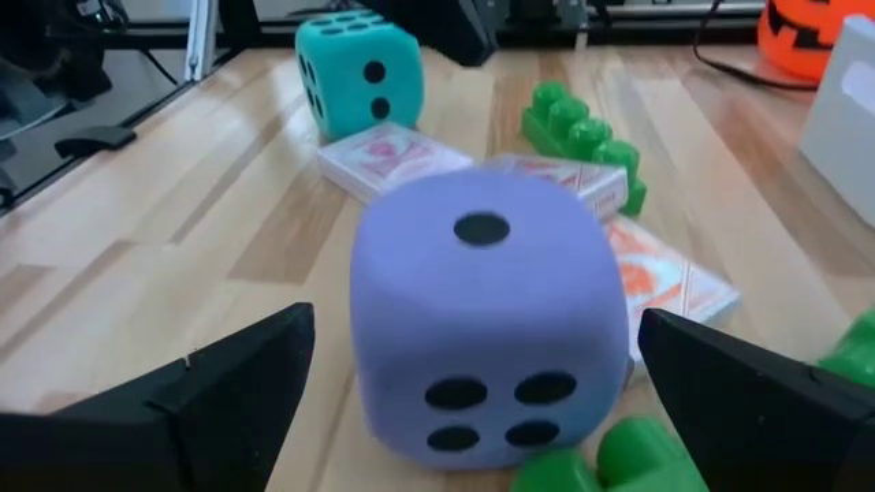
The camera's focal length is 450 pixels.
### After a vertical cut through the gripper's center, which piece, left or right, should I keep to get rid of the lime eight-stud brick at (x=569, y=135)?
Left.

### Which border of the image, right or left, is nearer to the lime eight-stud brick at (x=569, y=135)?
Right.

